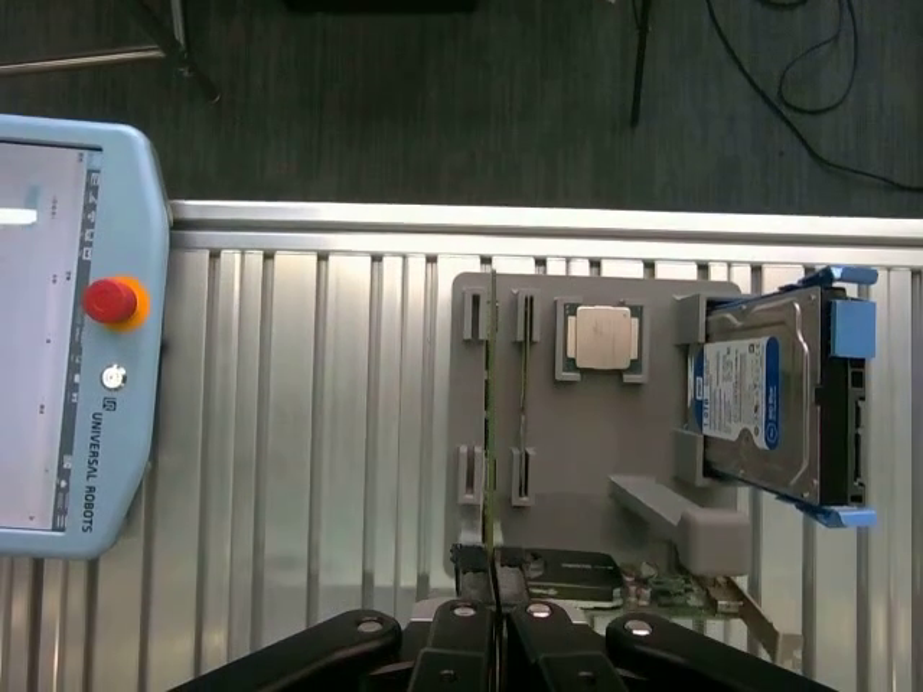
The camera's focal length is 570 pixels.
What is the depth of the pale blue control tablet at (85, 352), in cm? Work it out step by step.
Real size ≈ 29.6 cm
Edges: (85, 121), (85, 558)
Apparent size = 558 - 121 = 437 px
Depth = focal length × real size / apparent size = 570 × 29.6 / 437 = 38.6 cm
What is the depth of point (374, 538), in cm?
40.7
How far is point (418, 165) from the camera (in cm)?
127.4
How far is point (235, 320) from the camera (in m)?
0.41
